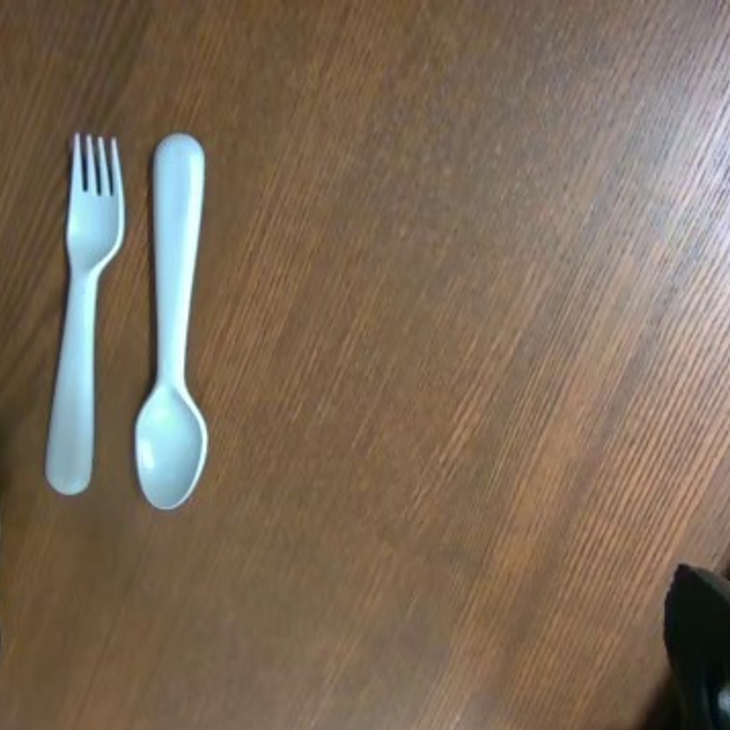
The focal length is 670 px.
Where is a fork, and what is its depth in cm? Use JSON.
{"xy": [95, 232], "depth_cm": 28.9}
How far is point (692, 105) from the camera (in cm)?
25.5
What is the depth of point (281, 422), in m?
0.297
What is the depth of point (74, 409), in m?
0.301
